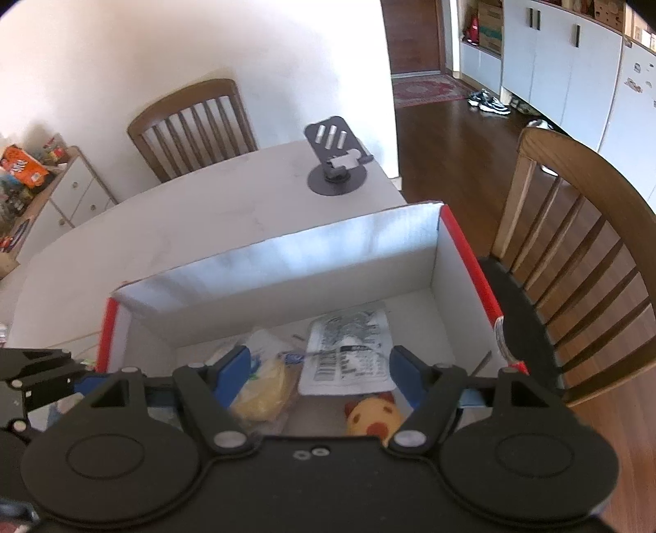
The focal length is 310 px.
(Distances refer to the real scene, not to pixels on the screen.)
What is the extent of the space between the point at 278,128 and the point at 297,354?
1101 mm

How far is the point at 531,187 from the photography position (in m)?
1.31

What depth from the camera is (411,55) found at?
2142 millimetres

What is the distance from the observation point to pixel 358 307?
11.31 inches

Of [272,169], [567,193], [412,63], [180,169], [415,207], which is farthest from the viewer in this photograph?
[412,63]

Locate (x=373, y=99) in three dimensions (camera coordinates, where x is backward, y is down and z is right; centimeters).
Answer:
(-105.6, -72.2, 20.6)

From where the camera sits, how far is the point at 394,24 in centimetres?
188.3

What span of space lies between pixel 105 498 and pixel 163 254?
42.0cm

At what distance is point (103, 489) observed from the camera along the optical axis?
0.112 ft

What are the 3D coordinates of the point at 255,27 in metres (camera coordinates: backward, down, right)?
(-0.751, -0.854, -0.223)

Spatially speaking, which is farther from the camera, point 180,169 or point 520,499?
point 180,169

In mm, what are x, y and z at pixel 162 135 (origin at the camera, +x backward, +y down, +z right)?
(-969, -561, -614)

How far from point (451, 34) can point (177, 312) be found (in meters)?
2.99

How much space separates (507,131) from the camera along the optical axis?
163.0cm

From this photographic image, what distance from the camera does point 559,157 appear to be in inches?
14.57

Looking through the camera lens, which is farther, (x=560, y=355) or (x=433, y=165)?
(x=433, y=165)

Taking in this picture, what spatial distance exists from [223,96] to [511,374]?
1.15 m

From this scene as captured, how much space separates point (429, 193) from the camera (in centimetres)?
141.8

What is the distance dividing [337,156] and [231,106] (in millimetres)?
831

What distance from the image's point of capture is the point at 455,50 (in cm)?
195.8

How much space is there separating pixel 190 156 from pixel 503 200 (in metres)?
1.46

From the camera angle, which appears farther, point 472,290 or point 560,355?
point 560,355

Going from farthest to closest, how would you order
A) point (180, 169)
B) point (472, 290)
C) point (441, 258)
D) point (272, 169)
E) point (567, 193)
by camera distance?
1. point (567, 193)
2. point (180, 169)
3. point (272, 169)
4. point (441, 258)
5. point (472, 290)
